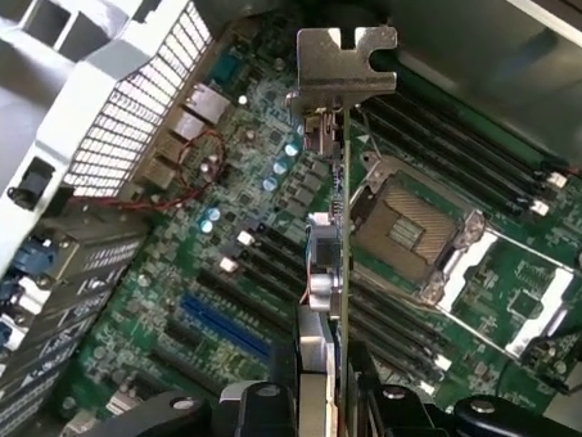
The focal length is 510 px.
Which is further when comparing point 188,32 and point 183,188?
point 183,188

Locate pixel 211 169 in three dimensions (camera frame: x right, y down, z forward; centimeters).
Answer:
(-5.3, -3.3, 33.3)

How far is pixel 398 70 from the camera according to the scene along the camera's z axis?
33.0cm

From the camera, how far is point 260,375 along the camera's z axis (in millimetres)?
338

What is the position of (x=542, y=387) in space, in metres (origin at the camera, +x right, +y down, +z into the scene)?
(0.165, 0.111, 0.333)

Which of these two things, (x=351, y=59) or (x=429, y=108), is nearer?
(x=351, y=59)

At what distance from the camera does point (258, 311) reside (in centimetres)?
33.4

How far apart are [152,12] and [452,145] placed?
0.210 m

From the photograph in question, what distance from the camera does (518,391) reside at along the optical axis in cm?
33.3

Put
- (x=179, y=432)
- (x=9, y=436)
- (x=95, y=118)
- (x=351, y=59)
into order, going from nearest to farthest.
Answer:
(x=179, y=432) < (x=351, y=59) < (x=95, y=118) < (x=9, y=436)

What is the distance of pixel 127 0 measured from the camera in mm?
355

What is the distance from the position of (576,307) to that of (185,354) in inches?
10.17

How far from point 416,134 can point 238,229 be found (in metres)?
0.132

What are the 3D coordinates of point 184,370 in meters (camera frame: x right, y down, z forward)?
(-0.071, 0.101, 0.333)

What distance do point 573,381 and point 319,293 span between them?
27.4 centimetres

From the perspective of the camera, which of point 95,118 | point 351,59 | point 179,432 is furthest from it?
point 95,118

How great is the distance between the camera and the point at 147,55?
198 mm

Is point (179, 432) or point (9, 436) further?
point (9, 436)

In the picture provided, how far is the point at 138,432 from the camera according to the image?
90 mm

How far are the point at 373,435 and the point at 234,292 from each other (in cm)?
23.7

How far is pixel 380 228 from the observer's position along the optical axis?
13.05 inches

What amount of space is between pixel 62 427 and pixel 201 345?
0.372ft

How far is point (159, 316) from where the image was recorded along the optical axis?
34.0 cm
